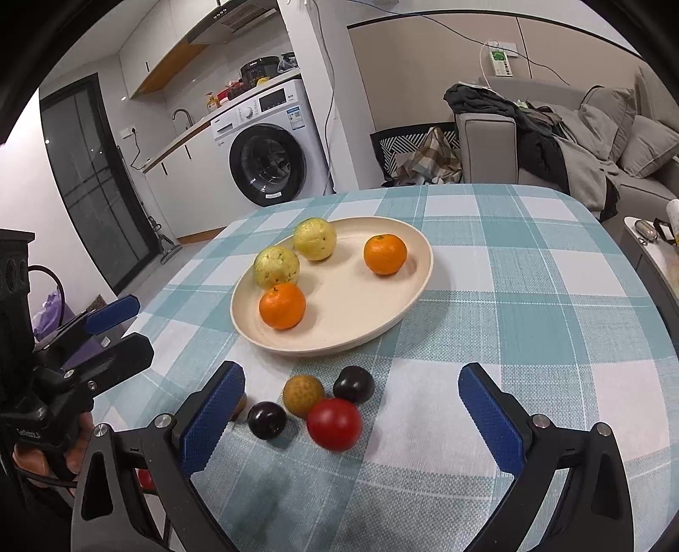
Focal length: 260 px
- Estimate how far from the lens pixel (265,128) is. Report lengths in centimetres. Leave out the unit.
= 104.6
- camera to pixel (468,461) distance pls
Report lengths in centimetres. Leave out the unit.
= 11.1
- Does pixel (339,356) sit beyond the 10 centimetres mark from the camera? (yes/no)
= yes
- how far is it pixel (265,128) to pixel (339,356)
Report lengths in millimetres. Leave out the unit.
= 1279
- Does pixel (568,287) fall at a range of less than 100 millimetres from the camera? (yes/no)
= no
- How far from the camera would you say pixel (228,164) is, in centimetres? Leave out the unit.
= 128.1
